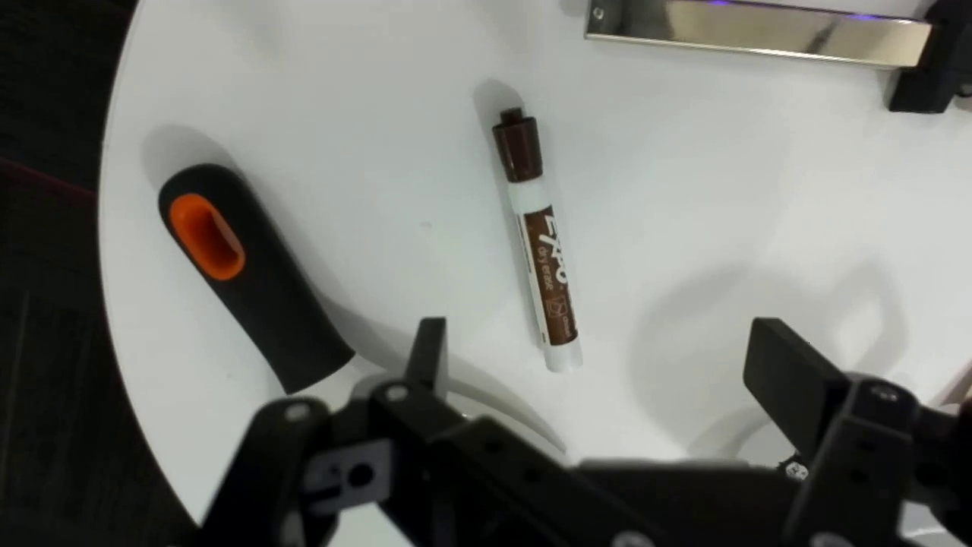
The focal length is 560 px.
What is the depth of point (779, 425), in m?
0.142
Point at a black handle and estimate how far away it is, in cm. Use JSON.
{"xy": [214, 217], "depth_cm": 23.0}
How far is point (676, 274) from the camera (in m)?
0.262
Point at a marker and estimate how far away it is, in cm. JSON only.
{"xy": [514, 134], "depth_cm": 22.3}
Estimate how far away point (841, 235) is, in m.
0.255
